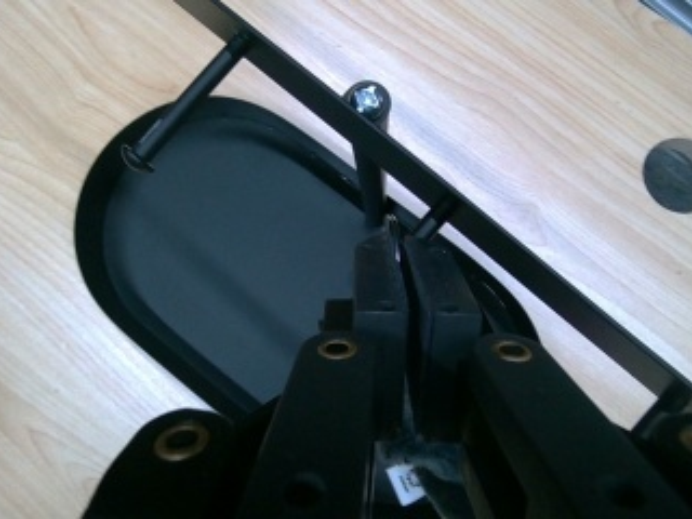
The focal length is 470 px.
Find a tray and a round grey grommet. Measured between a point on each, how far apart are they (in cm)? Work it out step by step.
Tray: pixel (96, 236), depth ≈ 29.7 cm
Round grey grommet: pixel (682, 171), depth ≈ 30.1 cm
Gap across the image ≈ 37.8 cm
Depth gap = 30.1 - 29.7 = 0.4 cm
Distance = sqrt(gap across the image^2 + depth gap^2) = sqrt(37.8^2 + 0.4^2) = 37.8 cm
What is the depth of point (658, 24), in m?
0.314
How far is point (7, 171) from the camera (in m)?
0.309
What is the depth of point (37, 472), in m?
0.283
